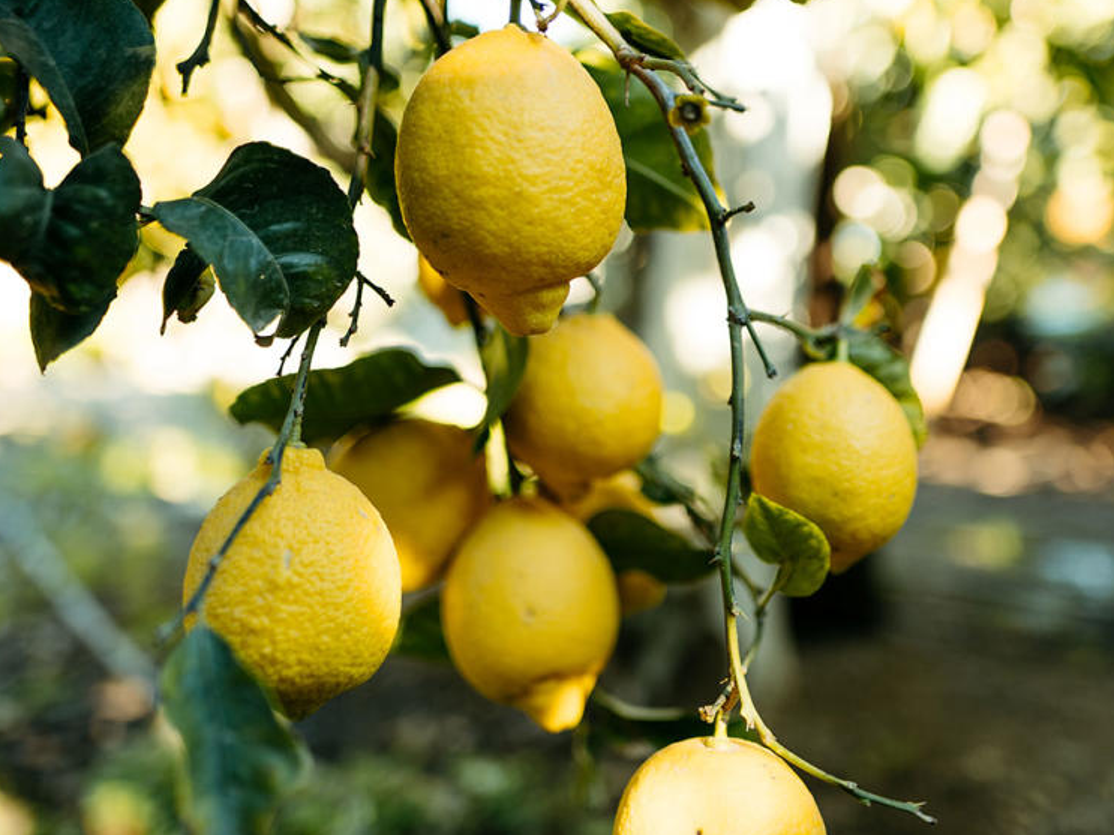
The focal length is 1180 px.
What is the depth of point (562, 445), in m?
0.472
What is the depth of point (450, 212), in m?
0.359
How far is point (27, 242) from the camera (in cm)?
30.7
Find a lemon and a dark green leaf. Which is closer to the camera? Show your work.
Lemon: pixel (510, 174), depth ≈ 35.5 cm
Dark green leaf: pixel (344, 395), depth ≈ 46.4 cm
Compare the depths: 35.5 < 46.4
Closer to the camera: lemon
